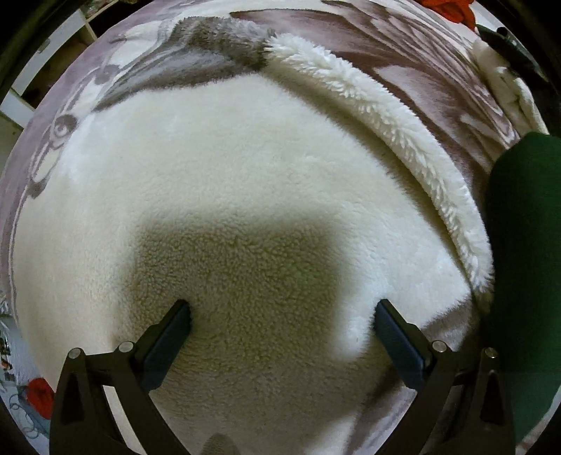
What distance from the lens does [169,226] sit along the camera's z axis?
100 mm

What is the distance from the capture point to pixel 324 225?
10.3cm

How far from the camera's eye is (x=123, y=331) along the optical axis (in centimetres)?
8.9

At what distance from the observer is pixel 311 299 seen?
0.10 metres

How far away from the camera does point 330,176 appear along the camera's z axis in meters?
0.11

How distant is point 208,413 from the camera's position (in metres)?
0.09

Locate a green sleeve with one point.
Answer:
(522, 252)

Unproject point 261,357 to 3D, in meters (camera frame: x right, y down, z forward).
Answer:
(-0.010, 0.060, 0.093)

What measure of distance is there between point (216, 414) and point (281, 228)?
0.11 m

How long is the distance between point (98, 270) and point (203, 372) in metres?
0.09

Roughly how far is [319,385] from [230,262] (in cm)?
8.0

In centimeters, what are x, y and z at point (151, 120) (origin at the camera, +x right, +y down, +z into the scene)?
(-8.8, -7.7, 11.0)

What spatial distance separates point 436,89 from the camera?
12.5cm

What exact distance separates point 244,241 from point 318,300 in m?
0.04

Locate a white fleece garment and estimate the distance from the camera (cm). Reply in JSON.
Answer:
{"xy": [228, 195], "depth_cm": 10.3}

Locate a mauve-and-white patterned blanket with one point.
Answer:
(403, 46)

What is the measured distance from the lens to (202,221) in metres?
0.10
